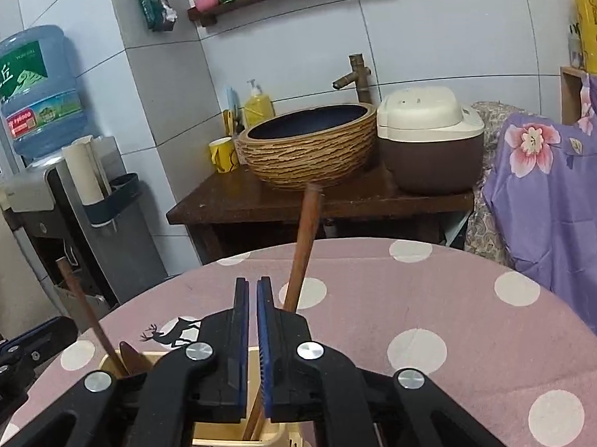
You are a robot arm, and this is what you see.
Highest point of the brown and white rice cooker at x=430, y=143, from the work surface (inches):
7.4
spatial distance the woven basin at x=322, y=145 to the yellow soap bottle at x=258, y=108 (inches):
17.6
